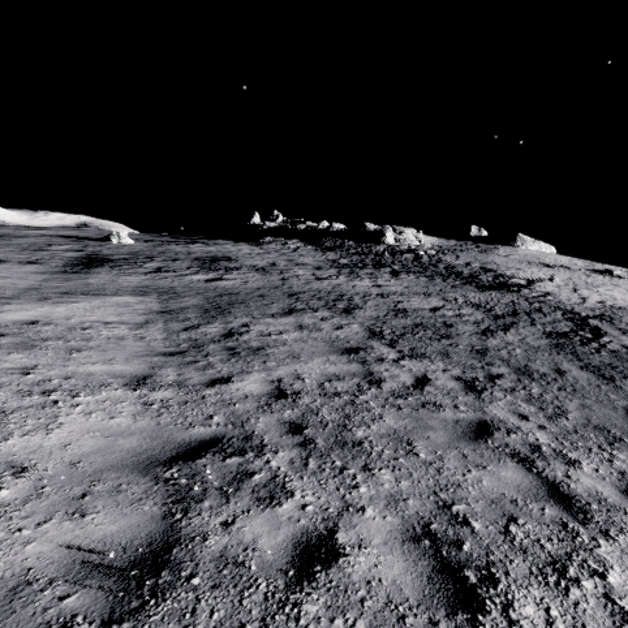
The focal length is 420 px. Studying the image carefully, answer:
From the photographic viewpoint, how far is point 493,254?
4202 cm

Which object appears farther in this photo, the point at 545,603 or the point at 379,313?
the point at 379,313

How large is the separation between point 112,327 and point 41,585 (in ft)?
25.5

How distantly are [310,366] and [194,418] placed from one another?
10.7 feet

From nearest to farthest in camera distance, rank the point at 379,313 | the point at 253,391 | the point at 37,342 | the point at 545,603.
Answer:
the point at 545,603 → the point at 253,391 → the point at 37,342 → the point at 379,313

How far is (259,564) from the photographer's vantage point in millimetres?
2954

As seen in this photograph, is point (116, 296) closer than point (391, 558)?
No

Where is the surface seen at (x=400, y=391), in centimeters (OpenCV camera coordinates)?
(159, 143, 761)

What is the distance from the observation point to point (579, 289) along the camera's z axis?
90.5 feet

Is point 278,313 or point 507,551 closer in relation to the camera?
point 507,551

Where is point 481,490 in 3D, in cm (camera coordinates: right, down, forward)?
(176, 186, 434)

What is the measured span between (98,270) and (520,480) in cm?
1858

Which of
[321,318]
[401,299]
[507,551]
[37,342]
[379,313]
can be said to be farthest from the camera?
[401,299]

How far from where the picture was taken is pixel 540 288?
1025 inches

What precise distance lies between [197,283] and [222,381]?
37.1ft

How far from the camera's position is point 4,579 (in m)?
2.57

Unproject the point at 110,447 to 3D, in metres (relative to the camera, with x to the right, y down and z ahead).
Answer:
(-2.10, 1.38, 4.33)

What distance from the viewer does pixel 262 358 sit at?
850cm

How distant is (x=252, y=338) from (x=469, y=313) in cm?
952

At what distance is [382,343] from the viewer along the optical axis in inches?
433

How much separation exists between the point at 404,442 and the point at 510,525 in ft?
5.67

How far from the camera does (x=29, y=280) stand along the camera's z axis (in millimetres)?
14033

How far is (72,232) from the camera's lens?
4137cm
